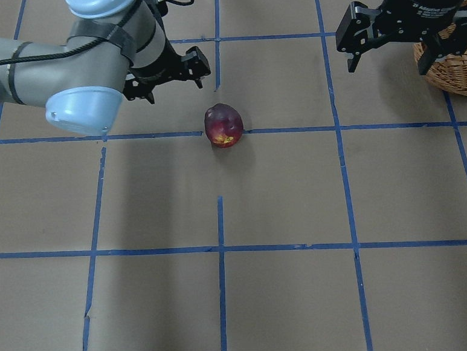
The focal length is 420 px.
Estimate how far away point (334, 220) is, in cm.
79.8
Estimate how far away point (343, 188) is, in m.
0.822
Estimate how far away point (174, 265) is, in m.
0.775
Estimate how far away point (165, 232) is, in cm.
80.4
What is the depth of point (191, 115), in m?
0.904
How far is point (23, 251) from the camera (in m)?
0.801
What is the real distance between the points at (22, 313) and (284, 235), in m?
0.493
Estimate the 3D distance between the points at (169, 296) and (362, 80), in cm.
59.6
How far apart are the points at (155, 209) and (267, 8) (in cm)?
54.4
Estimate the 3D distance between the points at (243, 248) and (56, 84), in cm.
47.5
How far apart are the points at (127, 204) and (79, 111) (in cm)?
41.2
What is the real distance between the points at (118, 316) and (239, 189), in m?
0.318
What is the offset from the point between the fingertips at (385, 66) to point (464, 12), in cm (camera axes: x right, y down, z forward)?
4.8, -4.4, -9.4
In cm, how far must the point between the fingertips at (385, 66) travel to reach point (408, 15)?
13.3
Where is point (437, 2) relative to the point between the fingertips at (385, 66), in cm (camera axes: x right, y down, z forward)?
-1.3, -3.6, -15.2
